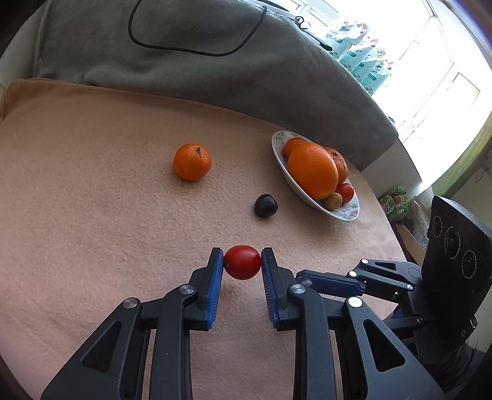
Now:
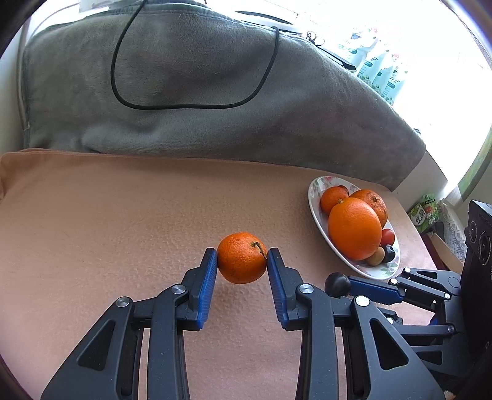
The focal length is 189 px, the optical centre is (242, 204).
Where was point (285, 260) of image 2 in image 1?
[245, 181]
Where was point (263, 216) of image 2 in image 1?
[229, 147]
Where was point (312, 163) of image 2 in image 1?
[282, 121]
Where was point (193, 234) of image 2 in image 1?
[167, 147]
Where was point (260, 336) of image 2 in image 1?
[214, 235]
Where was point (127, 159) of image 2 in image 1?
[121, 93]
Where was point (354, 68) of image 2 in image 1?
[330, 49]
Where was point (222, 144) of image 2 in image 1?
[203, 88]
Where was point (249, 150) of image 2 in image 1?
[225, 97]
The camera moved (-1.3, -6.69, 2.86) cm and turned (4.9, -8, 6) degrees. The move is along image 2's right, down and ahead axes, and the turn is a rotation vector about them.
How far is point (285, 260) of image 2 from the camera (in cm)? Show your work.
In image 1: (245, 181)
Lens distortion: small
With the camera's turn undone = (245, 181) rotated by (-4.9, 8, -6) degrees = (270, 196)
Disparity in y = 196 - 260 = -64 px
Pixels from centre = 196 - 204 = -8 px
Depth = (focal length · move down - pixels from centre · move ahead) / disparity = (189 · (-6.69) - (-8) · 2.86) / (-64) = (-1264.41 - (-22.88)) / (-64) = -1241.53 / (-64) = 19.4 cm
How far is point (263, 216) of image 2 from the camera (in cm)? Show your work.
In image 1: (229, 147)
Lens distortion: small
With the camera's turn undone = (229, 147) rotated by (-4.9, 8, -6) degrees = (250, 165)
Disparity in y = 165 - 216 = -51 px
Pixels from centre = 165 - 204 = -39 px
Depth = (focal length · move down - pixels from centre · move ahead) / disparity = (189 · (-6.69) - (-39) · 2.86) / (-51) = (-1264.41 - (-111.54)) / (-51) = -1152.87 / (-51) = 22.6 cm
